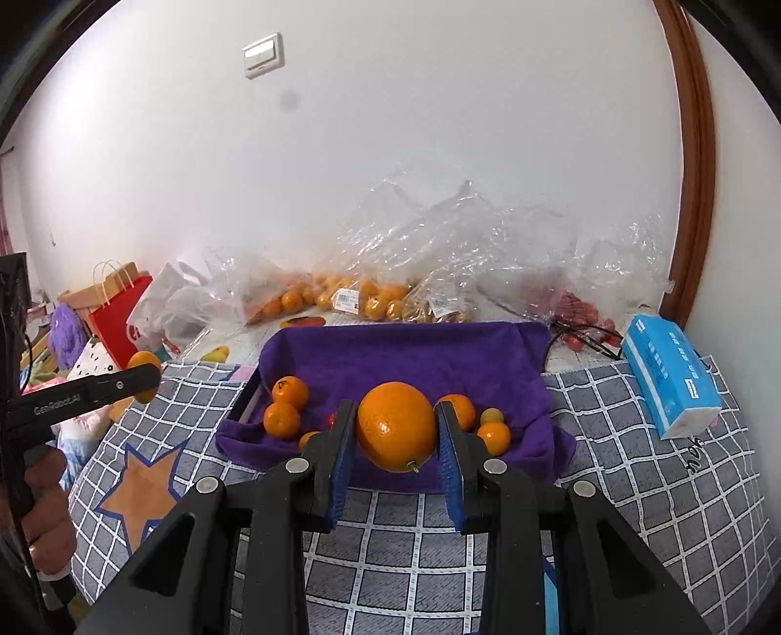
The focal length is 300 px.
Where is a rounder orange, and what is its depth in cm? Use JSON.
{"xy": [494, 433], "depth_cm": 24.6}
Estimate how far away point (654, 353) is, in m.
0.250
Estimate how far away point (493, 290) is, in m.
0.393
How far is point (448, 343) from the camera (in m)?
0.391
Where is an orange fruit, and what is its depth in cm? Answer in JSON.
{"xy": [397, 426], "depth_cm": 10.0}
